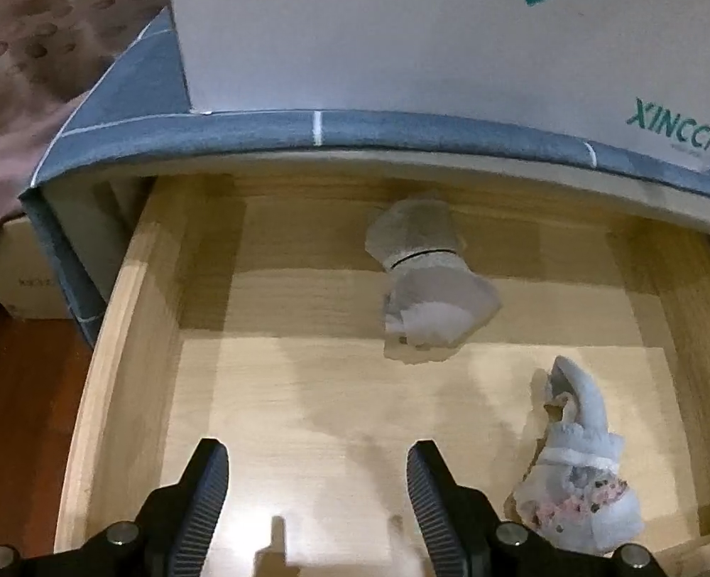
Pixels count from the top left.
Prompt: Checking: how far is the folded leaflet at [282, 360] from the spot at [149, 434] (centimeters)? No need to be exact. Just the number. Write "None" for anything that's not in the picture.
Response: None

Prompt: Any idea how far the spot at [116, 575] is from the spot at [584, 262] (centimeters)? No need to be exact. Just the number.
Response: 39

